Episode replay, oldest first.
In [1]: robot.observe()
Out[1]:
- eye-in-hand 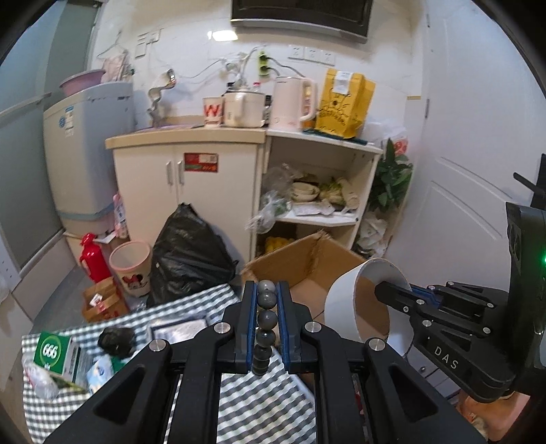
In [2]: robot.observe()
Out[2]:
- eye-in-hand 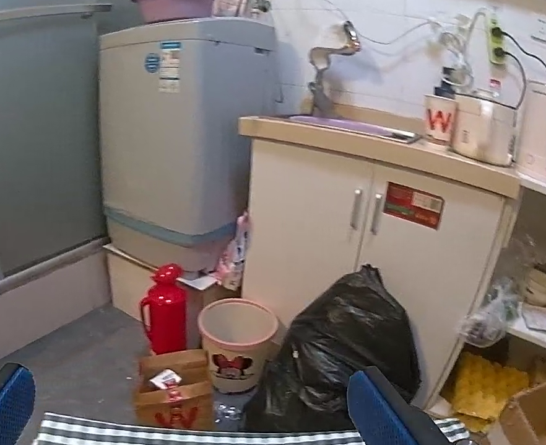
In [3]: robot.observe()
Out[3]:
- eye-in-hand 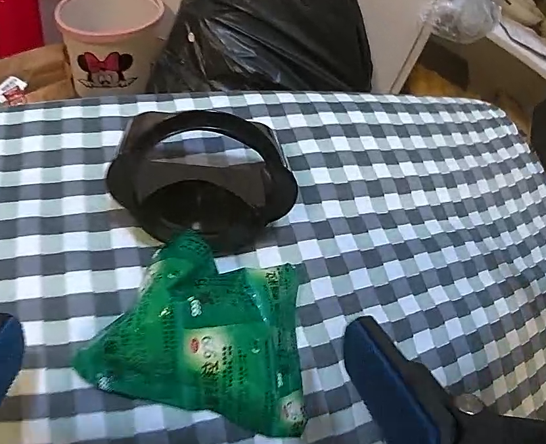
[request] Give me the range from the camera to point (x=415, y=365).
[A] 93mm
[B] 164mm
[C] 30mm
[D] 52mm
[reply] [A] 93mm
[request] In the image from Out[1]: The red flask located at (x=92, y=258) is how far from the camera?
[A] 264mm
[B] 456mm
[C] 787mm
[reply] [C] 787mm
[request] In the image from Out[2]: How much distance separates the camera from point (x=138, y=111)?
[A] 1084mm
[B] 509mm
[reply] [A] 1084mm
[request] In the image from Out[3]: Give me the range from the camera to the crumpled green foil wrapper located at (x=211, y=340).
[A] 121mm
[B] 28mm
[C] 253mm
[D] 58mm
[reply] [A] 121mm
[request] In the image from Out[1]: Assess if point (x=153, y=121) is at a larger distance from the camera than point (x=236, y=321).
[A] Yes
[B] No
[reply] [A] Yes
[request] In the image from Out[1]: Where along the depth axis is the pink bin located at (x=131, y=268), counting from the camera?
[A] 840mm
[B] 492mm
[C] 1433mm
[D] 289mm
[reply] [A] 840mm
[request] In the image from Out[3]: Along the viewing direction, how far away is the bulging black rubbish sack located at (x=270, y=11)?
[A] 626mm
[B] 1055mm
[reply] [A] 626mm
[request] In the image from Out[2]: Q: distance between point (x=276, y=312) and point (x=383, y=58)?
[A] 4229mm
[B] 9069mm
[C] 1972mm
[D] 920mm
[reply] [D] 920mm
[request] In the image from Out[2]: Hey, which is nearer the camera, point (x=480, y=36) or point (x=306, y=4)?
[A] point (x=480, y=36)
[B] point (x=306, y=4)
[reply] [A] point (x=480, y=36)
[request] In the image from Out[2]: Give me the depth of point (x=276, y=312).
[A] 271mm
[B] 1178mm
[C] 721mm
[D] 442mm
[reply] [B] 1178mm
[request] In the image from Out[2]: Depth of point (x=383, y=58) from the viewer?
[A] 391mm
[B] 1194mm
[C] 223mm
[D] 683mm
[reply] [B] 1194mm
